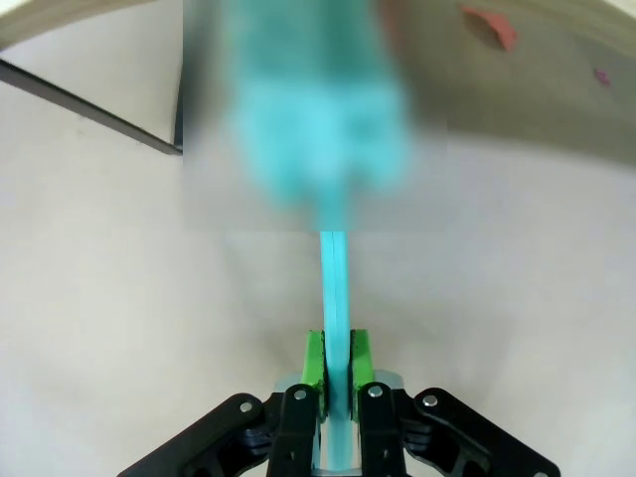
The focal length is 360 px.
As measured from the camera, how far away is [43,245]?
21.5cm

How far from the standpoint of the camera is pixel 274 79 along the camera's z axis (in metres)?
0.12

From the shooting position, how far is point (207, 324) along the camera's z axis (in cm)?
21.2

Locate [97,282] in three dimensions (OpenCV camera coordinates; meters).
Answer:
(-0.151, 0.025, 0.215)

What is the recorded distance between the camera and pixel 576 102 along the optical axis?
0.19m

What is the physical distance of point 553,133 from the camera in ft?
0.64

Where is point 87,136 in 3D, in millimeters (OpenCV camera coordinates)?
(-163, -78, 210)

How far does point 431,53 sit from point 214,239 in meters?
0.18

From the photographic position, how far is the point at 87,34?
0.678ft

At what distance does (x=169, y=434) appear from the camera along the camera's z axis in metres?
0.22

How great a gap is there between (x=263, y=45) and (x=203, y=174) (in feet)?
0.34

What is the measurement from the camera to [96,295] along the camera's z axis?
0.706ft

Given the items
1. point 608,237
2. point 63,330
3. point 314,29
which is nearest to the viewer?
point 314,29

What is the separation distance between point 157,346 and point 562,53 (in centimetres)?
35.6

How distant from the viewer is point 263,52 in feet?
0.40

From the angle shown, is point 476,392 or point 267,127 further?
point 476,392

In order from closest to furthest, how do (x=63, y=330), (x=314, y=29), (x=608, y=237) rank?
(x=314, y=29), (x=608, y=237), (x=63, y=330)

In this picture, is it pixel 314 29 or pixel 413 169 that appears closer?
pixel 314 29

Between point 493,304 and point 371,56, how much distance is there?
0.532ft

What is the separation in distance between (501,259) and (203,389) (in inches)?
8.20

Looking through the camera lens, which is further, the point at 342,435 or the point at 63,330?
the point at 63,330

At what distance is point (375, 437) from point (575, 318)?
205 mm

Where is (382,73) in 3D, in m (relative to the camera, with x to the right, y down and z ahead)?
(0.026, -0.069, 0.129)
